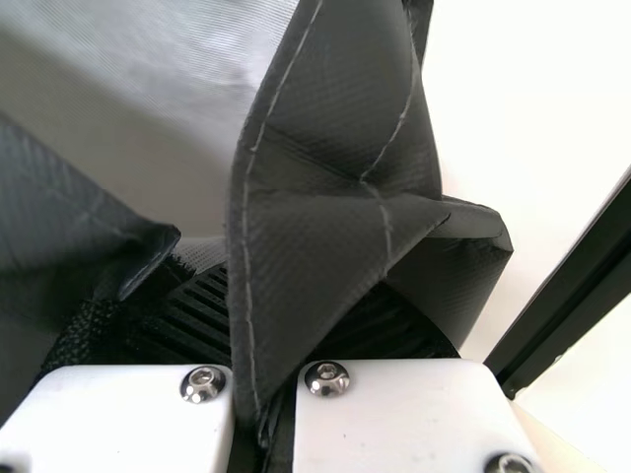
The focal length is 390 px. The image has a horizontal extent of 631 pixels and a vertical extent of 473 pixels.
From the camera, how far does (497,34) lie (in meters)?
0.225

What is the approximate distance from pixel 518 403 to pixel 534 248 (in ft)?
0.618

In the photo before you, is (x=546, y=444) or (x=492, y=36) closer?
(x=492, y=36)

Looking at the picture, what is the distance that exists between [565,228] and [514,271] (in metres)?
0.058

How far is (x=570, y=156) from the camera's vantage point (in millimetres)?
231

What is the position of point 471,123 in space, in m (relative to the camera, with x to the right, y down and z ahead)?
(0.107, -0.077, 0.264)

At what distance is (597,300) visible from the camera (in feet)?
0.870

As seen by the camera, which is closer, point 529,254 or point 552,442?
point 529,254

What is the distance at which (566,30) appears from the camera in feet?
0.660

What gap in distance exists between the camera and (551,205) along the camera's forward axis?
25.4 centimetres

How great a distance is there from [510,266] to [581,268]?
5.0 centimetres

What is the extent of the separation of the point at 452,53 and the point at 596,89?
86mm

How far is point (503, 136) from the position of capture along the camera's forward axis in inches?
9.98

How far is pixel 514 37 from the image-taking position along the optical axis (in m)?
0.220

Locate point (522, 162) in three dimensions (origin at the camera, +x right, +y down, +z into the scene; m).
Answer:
(0.136, -0.049, 0.254)

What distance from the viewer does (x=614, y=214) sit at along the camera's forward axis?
23.0cm

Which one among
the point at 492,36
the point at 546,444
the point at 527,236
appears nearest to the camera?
the point at 492,36

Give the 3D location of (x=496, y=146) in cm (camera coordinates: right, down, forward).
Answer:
(12.2, -6.1, 26.0)

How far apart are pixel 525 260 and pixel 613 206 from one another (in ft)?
0.243

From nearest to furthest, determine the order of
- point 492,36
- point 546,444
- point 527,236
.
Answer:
point 492,36 < point 527,236 < point 546,444

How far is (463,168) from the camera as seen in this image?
0.941 feet

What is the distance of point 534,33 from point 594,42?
30 millimetres
